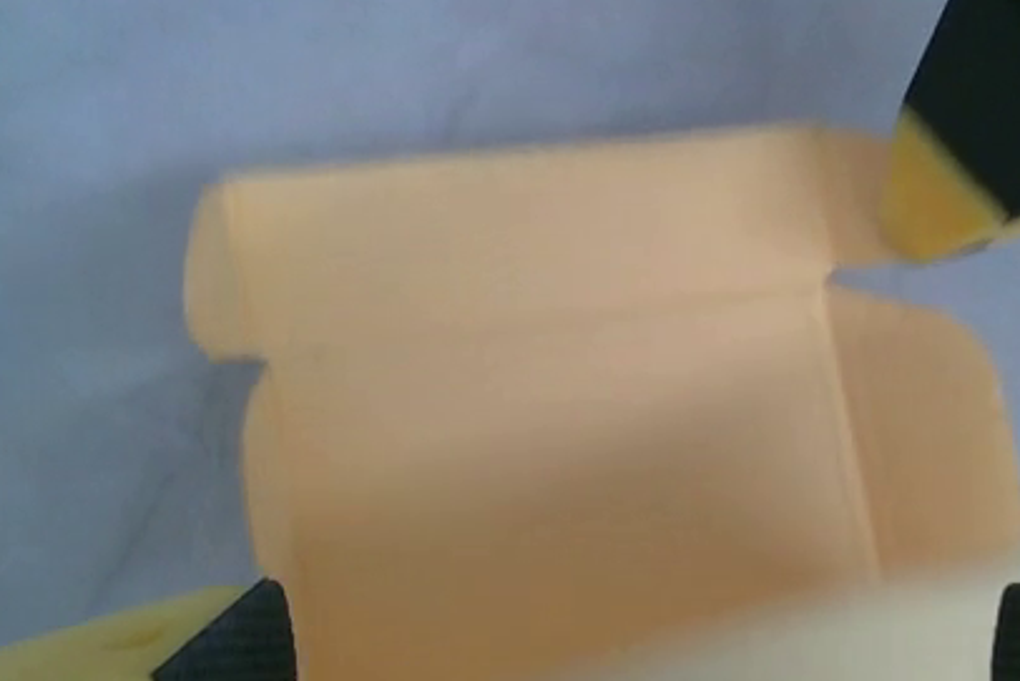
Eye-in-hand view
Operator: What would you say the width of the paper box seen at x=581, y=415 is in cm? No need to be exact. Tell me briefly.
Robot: 12 cm or so.
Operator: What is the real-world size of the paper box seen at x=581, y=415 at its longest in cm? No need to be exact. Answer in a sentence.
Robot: I'd put the paper box seen at x=581, y=415 at 17 cm.
